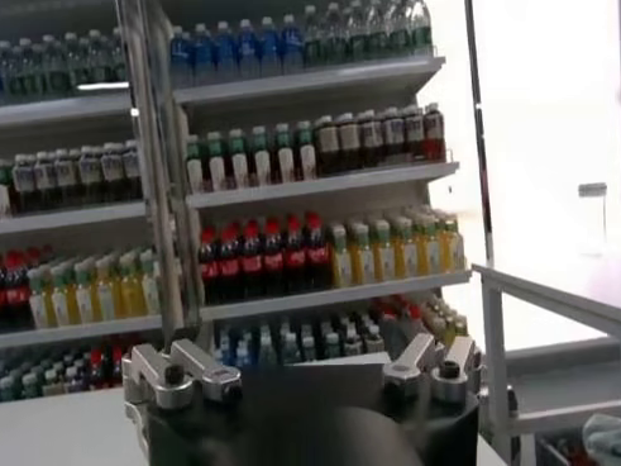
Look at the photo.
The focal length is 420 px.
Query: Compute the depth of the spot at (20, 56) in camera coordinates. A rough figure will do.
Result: I'd estimate 1.3 metres.
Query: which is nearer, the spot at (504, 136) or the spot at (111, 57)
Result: Looks like the spot at (111, 57).
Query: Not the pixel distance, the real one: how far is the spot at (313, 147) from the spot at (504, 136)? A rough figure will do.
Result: About 1.1 metres.
